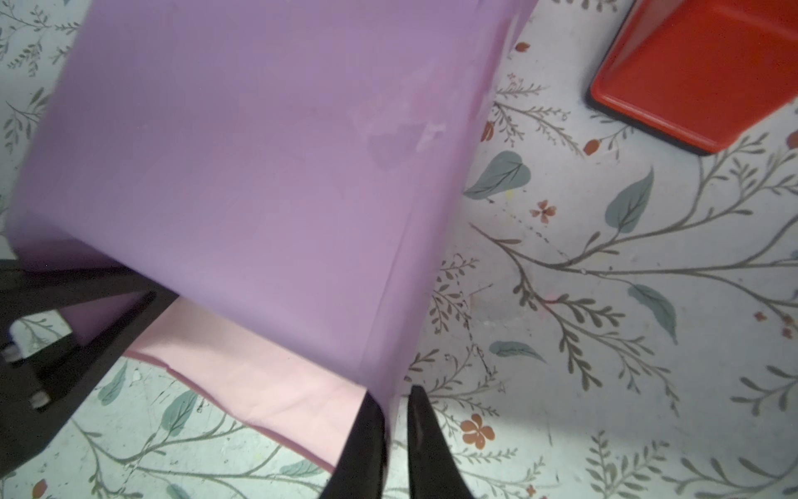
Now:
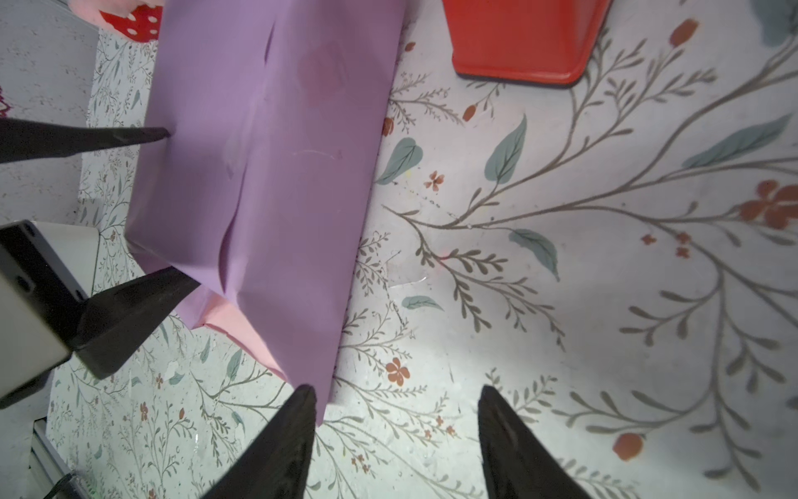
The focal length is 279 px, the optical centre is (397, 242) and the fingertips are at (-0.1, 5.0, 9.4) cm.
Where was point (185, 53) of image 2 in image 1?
out of view
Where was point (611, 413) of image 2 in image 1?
[719, 479]
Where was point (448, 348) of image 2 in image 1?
[548, 406]
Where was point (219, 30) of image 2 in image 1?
out of view
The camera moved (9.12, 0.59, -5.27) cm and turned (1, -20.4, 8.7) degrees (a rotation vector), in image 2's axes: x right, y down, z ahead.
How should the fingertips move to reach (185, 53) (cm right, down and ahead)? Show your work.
Match in image 1: out of view, so can't triangulate
Estimated depth ≈ 15.3 cm
Right of the camera ≈ -11.7 cm
Down from the camera ≈ -9.7 cm
Offset = (right, down, depth) - fingertips = (-11.7, -9.7, 15.3) - (-0.1, 5.0, 9.4) = (-11.6, -14.7, 5.9) cm
Is that point where the fingertips would close? no
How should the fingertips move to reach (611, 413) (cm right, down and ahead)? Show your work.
Match in image 1: (719, 479)
Lens distortion: small
Without the rotation = (719, 479) rotated by (-1, 20.4, -8.7) degrees = (1255, 607)
Disparity in x = 1255 - 611 = 644 px
Pixels from centre = 1255 - 397 = 858 px
Depth = (focal length * move right - pixels from centre * move ahead) / disparity = (279 * 9.12 - 858 * (-5.27)) / 644 = (2544.48 - (-4521.66)) / 644 = 7066.14 / 644 = 11.0 cm
Right of the camera ≈ 8.5 cm
Down from the camera ≈ 6.3 cm
Offset = (right, down, depth) - fingertips = (8.5, 6.3, 11.0) - (-0.1, 5.0, 9.4) = (8.6, 1.3, 1.6) cm
Is that point where the fingertips would close? no
